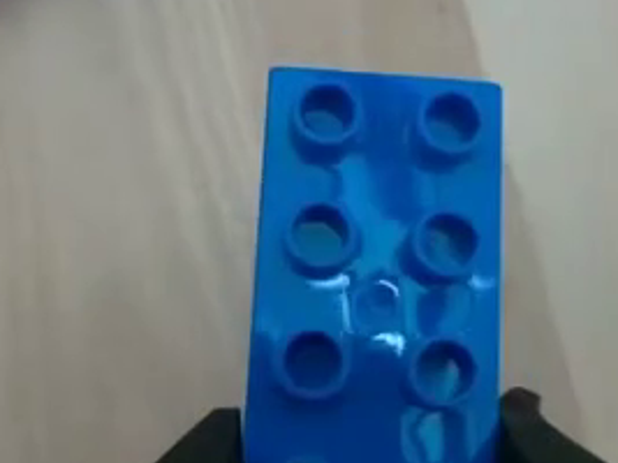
Prompt: camera to the surface at (x=221, y=158) distance pls
Measure in inches. Return JSON.
Response: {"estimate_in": 5.7}

Prompt: Ranking the surface at (x=547, y=188) and the blue block located at (x=380, y=315) by distance from the camera, which comes out farther? Return JSON.
Response: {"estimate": "surface at (x=547, y=188)"}

Prompt: Say the depth of the surface at (x=230, y=98). Measure in inches. Return JSON.
Response: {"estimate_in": 5.8}

Prompt: Say which is nearer to the lens: the surface at (x=417, y=413) or the surface at (x=47, y=415). Return JSON.
Response: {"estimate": "surface at (x=417, y=413)"}

Prompt: What depth would a depth sensor at the camera report for the surface at (x=494, y=366) (inches)? Return JSON.
Response: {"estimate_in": 3.6}

